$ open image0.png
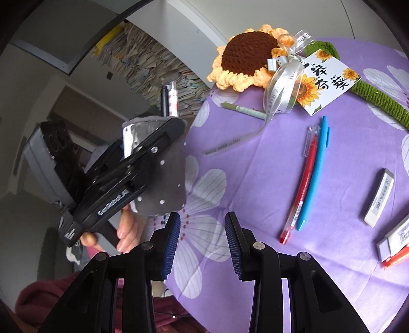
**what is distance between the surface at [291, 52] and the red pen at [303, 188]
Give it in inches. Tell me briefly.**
Somewhere around 8.0 inches.

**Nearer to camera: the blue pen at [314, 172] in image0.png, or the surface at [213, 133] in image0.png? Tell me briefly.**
the blue pen at [314, 172] in image0.png

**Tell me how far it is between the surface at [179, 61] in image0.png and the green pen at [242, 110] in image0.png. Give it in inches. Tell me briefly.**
Just about 30.3 inches.

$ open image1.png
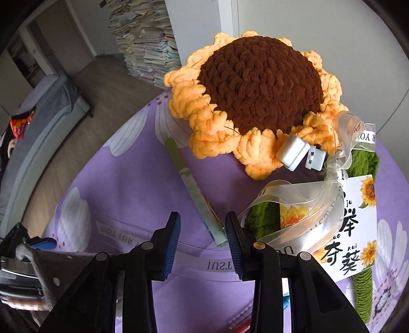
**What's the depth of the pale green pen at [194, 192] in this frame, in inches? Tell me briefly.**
Estimated at 5.7 inches.

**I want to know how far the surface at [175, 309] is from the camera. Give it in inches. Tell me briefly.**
Depth: 4.1 inches.

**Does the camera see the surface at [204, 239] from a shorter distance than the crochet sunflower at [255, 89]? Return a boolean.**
false

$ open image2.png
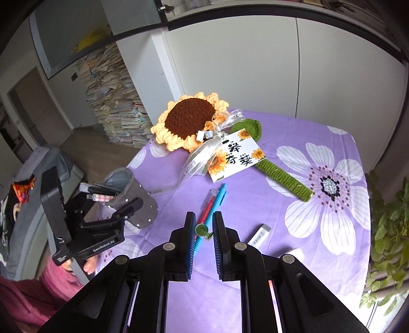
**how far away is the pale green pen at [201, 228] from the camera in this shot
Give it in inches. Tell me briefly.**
Around 4.6 inches.

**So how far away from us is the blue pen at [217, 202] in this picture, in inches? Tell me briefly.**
Looks like 10.5 inches.

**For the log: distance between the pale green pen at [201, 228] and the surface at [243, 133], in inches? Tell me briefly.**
approx 9.9 inches

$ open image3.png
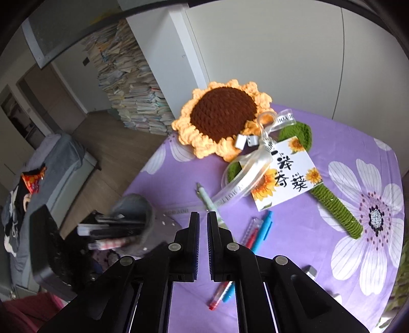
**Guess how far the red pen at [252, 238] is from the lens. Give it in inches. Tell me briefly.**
Roughly 7.7 inches from the viewpoint.

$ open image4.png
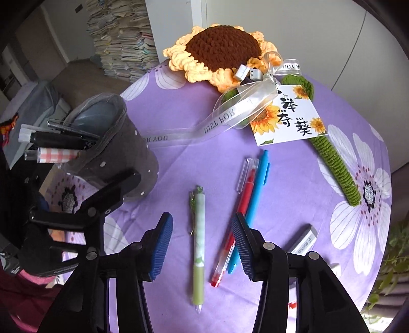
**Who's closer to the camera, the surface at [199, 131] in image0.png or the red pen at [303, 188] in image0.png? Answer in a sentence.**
The red pen at [303, 188] in image0.png is nearer the lens.

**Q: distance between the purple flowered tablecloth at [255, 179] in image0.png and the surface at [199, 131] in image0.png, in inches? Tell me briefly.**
6.9 inches

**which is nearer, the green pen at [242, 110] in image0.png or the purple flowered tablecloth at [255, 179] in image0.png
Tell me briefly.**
The purple flowered tablecloth, it seems.

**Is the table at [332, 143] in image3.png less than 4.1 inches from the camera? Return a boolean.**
false

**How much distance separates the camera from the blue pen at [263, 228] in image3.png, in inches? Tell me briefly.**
Estimated at 7.8 inches.

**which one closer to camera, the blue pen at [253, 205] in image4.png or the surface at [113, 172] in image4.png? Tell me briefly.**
Looks like the surface at [113, 172] in image4.png.

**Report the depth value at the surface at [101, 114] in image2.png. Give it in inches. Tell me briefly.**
48.2 inches, roughly.

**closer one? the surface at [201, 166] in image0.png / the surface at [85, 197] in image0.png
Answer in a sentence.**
The nearer one is the surface at [85, 197] in image0.png.

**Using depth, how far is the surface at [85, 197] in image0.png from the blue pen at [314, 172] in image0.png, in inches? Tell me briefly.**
Somewhere around 8.7 inches.

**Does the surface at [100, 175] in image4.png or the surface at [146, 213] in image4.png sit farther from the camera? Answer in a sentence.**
That would be the surface at [146, 213] in image4.png.

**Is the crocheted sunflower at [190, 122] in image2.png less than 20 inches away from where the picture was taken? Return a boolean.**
true

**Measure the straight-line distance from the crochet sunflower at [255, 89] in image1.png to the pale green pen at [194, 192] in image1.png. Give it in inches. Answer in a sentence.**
That's roughly 4.1 inches.

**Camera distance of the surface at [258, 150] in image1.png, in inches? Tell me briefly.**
Looks like 4.7 inches.

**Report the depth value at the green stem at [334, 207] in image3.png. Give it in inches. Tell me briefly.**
Depth: 6.4 inches.

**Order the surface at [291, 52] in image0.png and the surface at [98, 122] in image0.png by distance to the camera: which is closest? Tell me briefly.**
Closer: the surface at [291, 52] in image0.png

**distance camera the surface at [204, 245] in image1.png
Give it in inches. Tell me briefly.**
Maybe 4.9 inches.

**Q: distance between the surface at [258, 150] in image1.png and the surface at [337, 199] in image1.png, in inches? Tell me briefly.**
2.8 inches

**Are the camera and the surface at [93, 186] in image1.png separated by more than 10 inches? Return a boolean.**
false

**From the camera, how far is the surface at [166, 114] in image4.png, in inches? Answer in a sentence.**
That's 8.4 inches.

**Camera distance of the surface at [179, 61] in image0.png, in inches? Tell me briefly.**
Around 29.1 inches.

